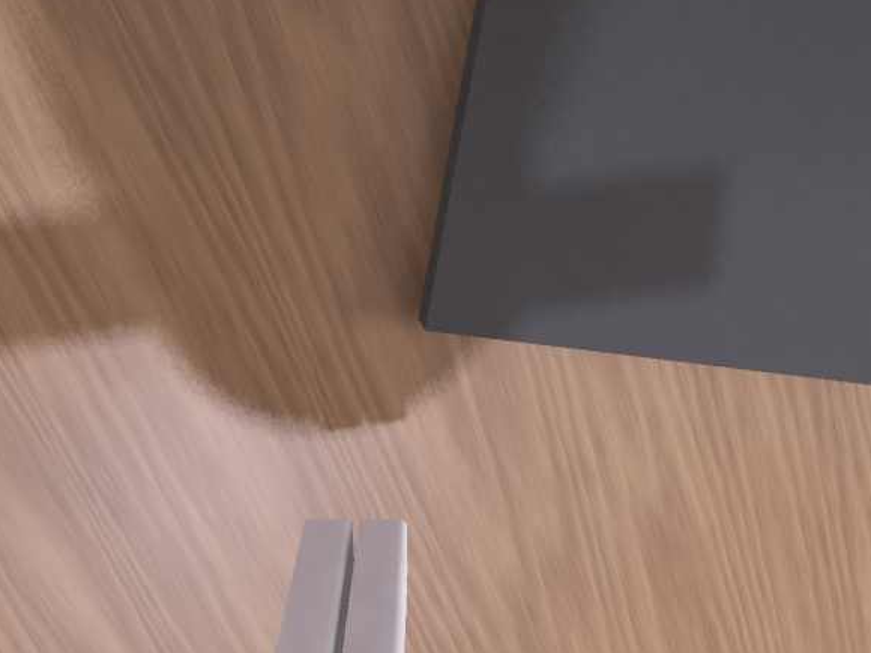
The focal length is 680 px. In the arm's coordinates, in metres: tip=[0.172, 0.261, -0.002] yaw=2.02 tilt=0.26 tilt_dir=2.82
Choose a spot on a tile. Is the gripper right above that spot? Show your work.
Tile: pixel (709, 132)
Going straight down, the gripper lands at: (346, 460)
Gap right in the image: about 0.058 m
Gap up in the image: about 0.056 m
Image right, in the arm's axes = (cos(yaw), sin(yaw)) = (cos(2.02), sin(2.02)) = (-0.434, 0.901)
Image up, in the arm's axes = (-sin(yaw), cos(yaw)) = (-0.901, -0.434)
Move = gap right * image right + gap up * image up = 0.058 * (-0.434, 0.901) + 0.056 * (-0.901, -0.434) = (-0.076, 0.028) m
Target = tip + move = (0.172, 0.261) + (-0.076, 0.028) = (0.096, 0.289) m
Distance to move = sqrt((-0.076)^2 + 0.028^2) = 0.081 m
Lined up (within 0.02 m)? 0.081 >= 0.02, so no
